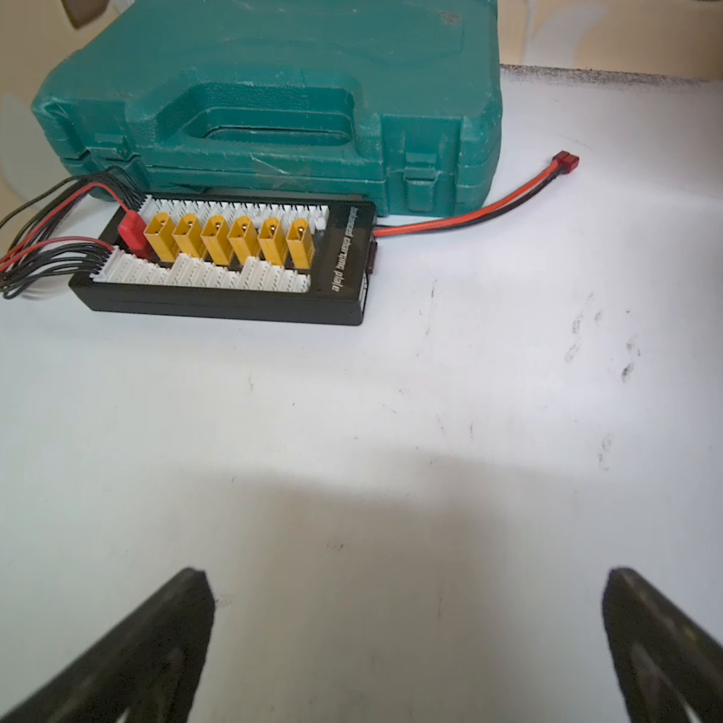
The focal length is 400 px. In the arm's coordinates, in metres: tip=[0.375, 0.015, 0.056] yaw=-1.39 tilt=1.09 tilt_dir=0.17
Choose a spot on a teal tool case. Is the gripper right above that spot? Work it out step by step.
Teal tool case: pixel (295, 96)
Going straight down, the gripper lands at: (405, 611)
Offset right in the picture ≈ -0.062 m
Offset up in the picture ≈ 0.226 m
Picture right, in the arm's axes = (cos(yaw), sin(yaw)) = (cos(-1.39), sin(-1.39)) = (0.180, -0.984)
Picture up, in the arm's axes = (-sin(yaw), cos(yaw)) = (0.984, 0.180)
Move = offset right · picture right + offset up · picture up = -0.062 · (0.180, -0.984) + 0.226 · (0.984, 0.180) = (0.211, 0.102) m
New position = tip + move = (0.375, 0.015) + (0.211, 0.102) = (0.586, 0.117) m
Distance to move = √(0.211² + 0.102²) = 0.234 m
Lined up (within 0.02 m)? 0.234 ≥ 0.02, so no
